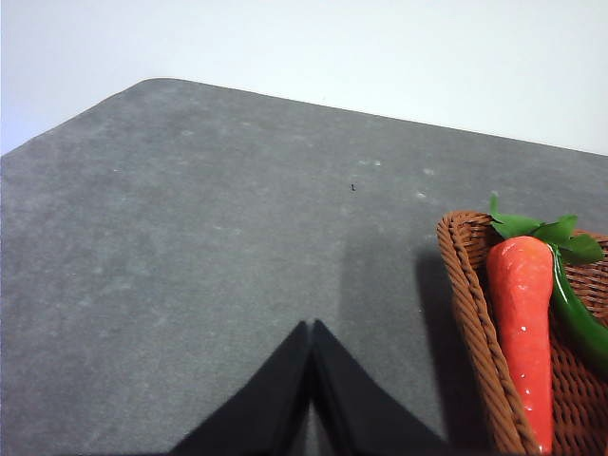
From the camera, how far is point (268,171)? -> 19.4 in
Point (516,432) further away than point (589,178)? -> no
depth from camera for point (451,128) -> 29.1 in
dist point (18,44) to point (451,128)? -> 29.4 in
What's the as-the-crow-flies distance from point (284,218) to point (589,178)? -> 19.1 in
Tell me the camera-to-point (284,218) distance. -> 16.3 in
